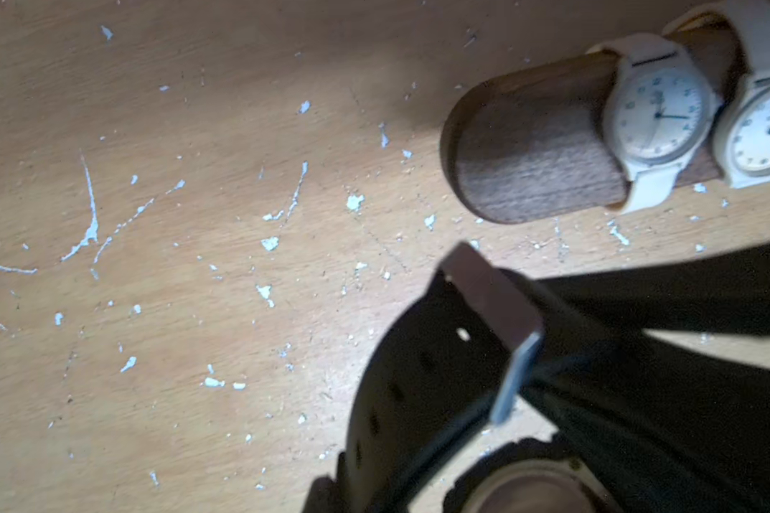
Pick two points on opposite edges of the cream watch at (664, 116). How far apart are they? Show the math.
Physical size ≈ 3.6 cm
Endpoints: (602, 129), (719, 105)
Size in the image = √((719 - 602)² + (129 - 105)²) = 119 px
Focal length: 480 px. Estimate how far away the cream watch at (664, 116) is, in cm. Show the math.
Distance = focal length × physical size / size in the image = 480 × 3.6 / 119 = 14.5 cm
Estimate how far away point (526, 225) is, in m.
0.251
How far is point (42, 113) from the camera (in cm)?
25.1
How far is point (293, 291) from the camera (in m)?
0.262
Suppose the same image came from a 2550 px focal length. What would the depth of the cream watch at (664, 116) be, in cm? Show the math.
Distance = focal length × physical size / size in the image = 2550 × 3.6 / 119 = 77.1 cm
